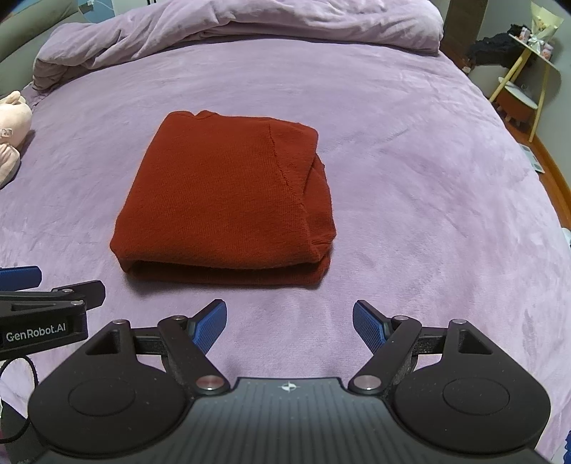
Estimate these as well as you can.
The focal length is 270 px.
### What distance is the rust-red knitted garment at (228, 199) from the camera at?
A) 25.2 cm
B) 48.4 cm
A

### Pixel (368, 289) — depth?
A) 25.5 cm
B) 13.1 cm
A

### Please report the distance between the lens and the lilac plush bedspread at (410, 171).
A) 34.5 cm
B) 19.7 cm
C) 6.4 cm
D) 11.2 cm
A

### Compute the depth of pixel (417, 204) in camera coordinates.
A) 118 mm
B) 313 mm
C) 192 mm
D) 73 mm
B

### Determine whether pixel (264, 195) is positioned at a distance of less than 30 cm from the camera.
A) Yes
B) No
A

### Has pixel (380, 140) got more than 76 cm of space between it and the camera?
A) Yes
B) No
B

